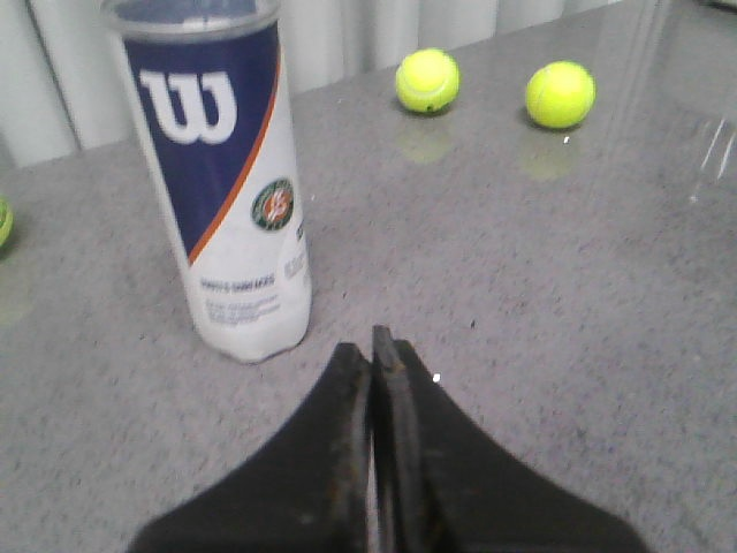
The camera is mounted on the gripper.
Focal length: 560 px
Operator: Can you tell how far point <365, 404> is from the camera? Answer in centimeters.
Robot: 10.2 centimeters.
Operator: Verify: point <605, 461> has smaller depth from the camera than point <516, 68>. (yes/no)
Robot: Yes.
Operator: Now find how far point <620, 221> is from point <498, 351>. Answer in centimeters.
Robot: 17.8 centimeters.
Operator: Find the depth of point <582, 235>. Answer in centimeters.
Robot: 43.8 centimeters.
